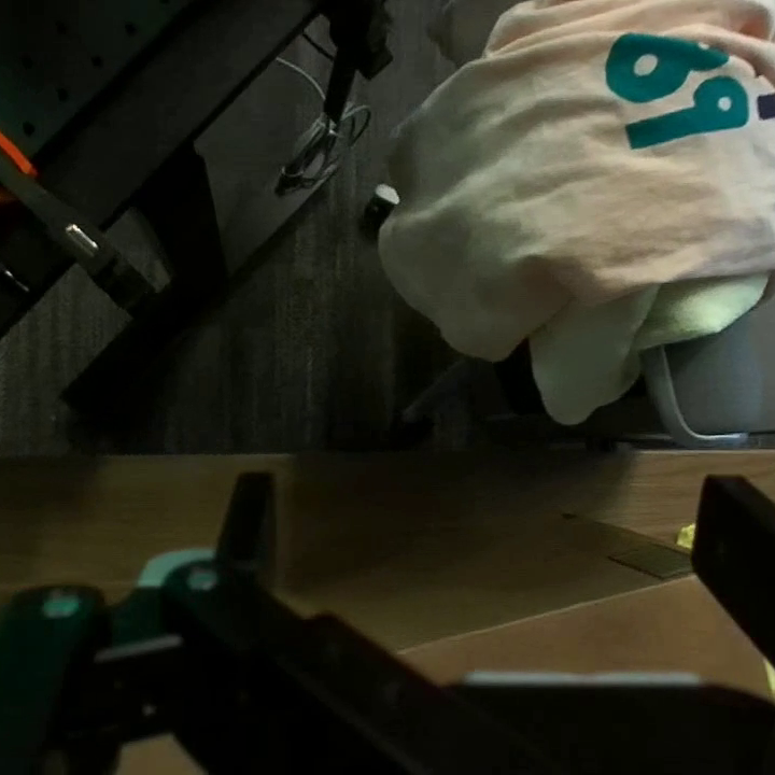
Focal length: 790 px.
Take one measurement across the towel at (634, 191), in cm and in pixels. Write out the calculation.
Physical size ≈ 17.7 cm
Edges: (479, 54), (758, 301)
Size in pixels = √((758 − 479)² + (301 − 54)²) = 373 px
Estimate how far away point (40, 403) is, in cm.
137.6
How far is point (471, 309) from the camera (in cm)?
40.9
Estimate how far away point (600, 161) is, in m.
0.341
